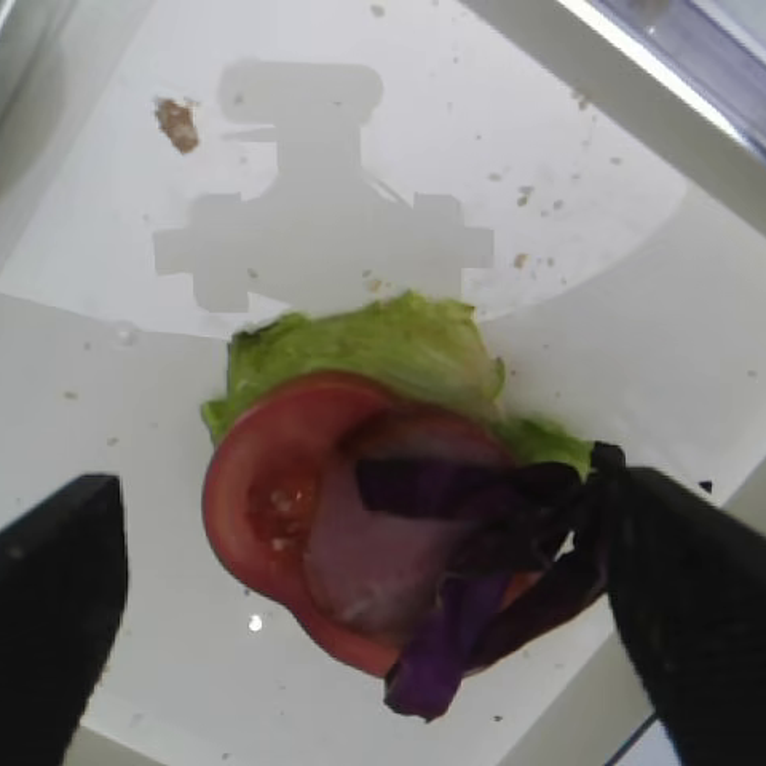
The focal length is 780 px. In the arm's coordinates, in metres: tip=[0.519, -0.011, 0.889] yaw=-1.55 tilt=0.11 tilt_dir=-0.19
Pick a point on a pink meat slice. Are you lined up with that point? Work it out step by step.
Pink meat slice: pixel (371, 551)
Spot straight below the gripper: (359, 391)
Offset right in the picture ≈ 0.002 m
Offset up in the picture ≈ -0.036 m
Picture right, in the arm's axes = (cos(yaw), sin(yaw)) = (cos(-1.55), sin(-1.55)) = (0.021, -1.000)
Picture up, in the arm's axes = (-sin(yaw), cos(yaw)) = (1.000, 0.021)
Move = offset right × picture right + offset up × picture up = 0.002 × (0.021, -1.000) + (-0.036) × (1.000, 0.021) = (-0.036, -0.003) m
Target = tip + move = (0.519, -0.011) + (-0.036, -0.003) = (0.483, -0.014) m
Distance to move = √((-0.036)² + (-0.003)²) = 0.036 m
Lined up (within 0.02 m)? 0.036 ≥ 0.02, so no
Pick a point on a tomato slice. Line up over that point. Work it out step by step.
Tomato slice: pixel (264, 497)
Spot straight below the gripper: (359, 391)
Offset right in the picture ≈ -0.024 m
Offset up in the picture ≈ -0.028 m
Picture right, in the arm's axes = (cos(yaw), sin(yaw)) = (cos(-1.55), sin(-1.55)) = (0.021, -1.000)
Picture up, in the arm's axes = (-sin(yaw), cos(yaw)) = (1.000, 0.021)
Move = offset right × picture right + offset up × picture up = -0.024 × (0.021, -1.000) + (-0.028) × (1.000, 0.021) = (-0.029, 0.023) m
Target = tip + move = (0.519, -0.011) + (-0.029, 0.023) = (0.490, 0.012) m
Distance to move = √((-0.029)² + 0.023²) = 0.037 m
Already lined up (within 0.02 m)? 0.037 ≥ 0.02, so no
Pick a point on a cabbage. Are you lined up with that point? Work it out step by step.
Cabbage: pixel (490, 551)
Spot straight below the gripper: (359, 391)
Offset right in the picture ≈ 0.028 m
Offset up in the picture ≈ -0.032 m
Picture right, in the arm's axes = (cos(yaw), sin(yaw)) = (cos(-1.55), sin(-1.55)) = (0.021, -1.000)
Picture up, in the arm's axes = (-sin(yaw), cos(yaw)) = (1.000, 0.021)
Move = offset right × picture right + offset up × picture up = 0.028 × (0.021, -1.000) + (-0.032) × (1.000, 0.021) = (-0.031, -0.029) m
Target = tip + move = (0.519, -0.011) + (-0.031, -0.029) = (0.488, -0.040) m
Distance to move = √((-0.031)² + (-0.029)²) = 0.042 m
Lined up (within 0.02 m)? 0.042 ≥ 0.02, so no
